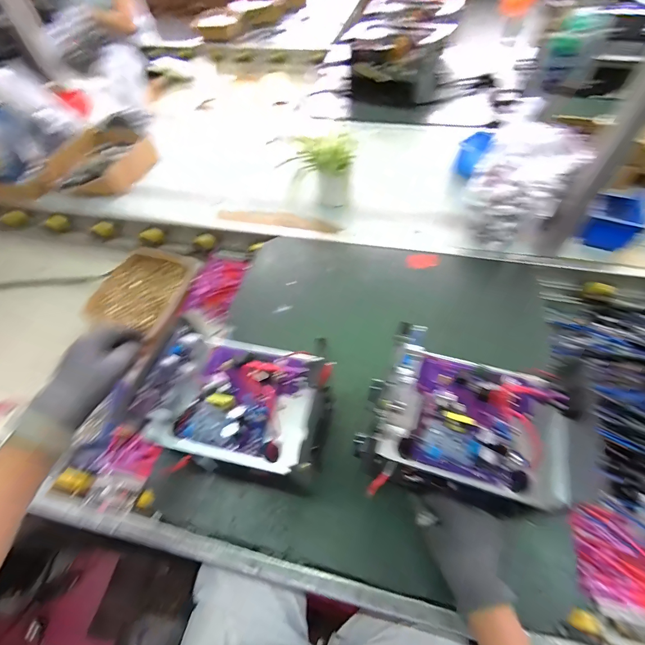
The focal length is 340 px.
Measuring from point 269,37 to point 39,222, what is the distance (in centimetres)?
131.3

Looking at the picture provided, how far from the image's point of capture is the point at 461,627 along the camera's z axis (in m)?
0.376

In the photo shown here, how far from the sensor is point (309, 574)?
438 millimetres

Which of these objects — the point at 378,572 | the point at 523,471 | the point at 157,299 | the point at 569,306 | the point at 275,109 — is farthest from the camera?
the point at 275,109

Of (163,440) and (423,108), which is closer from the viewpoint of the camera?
(163,440)

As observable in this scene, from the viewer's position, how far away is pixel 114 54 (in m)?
1.066

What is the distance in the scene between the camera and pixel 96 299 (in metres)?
0.813

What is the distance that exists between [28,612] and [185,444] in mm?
731

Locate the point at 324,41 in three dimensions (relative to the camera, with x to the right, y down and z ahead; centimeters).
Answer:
(1.1, -134.5, 163.8)

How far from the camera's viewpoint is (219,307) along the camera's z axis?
78.6 centimetres

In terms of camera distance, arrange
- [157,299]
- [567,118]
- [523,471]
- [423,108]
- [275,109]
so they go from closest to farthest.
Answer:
[523,471], [567,118], [157,299], [423,108], [275,109]

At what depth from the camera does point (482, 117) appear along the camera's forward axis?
1091 mm

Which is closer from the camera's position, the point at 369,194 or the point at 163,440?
the point at 163,440

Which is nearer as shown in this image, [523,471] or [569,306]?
[523,471]

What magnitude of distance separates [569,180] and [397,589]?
0.732 metres

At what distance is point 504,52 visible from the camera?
1.237m

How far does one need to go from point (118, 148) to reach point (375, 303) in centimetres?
95.6

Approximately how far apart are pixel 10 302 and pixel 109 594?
88.1 cm

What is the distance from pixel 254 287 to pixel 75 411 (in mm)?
387

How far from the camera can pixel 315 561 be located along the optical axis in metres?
0.440

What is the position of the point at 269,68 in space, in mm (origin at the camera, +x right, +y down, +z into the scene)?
(-231, -1099, 1483)

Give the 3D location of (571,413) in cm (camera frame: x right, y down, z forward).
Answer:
(26.1, 9.6, 35.6)

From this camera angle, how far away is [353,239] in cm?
80.6
